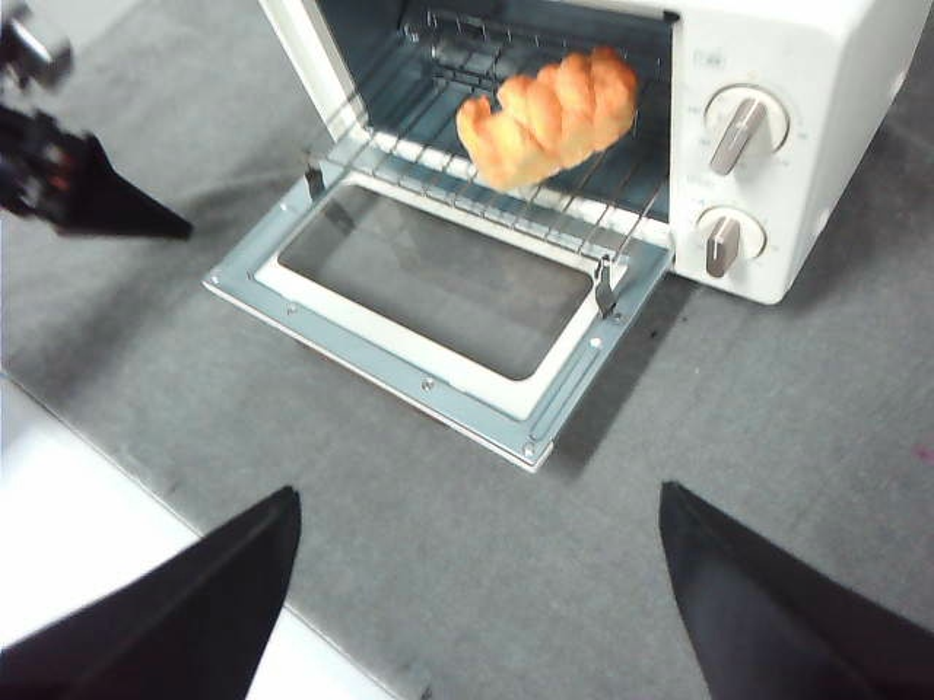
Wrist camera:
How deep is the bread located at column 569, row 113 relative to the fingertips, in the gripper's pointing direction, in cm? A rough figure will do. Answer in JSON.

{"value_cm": 29}

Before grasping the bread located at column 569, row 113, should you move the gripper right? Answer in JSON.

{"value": true}

